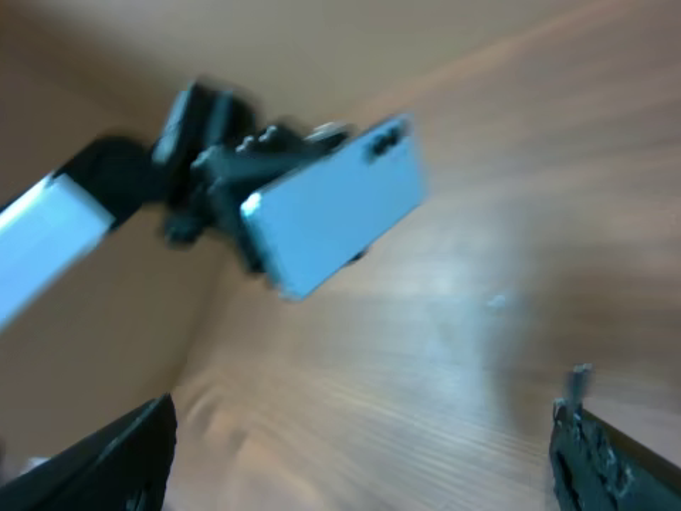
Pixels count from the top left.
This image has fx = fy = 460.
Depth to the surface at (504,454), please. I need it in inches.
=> 15.9 in
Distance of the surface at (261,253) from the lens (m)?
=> 0.348 m
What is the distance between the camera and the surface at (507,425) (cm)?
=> 41.3 cm
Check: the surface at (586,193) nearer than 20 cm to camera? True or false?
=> false
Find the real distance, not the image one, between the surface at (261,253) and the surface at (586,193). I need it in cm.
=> 32.5 cm
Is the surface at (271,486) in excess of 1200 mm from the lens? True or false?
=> false
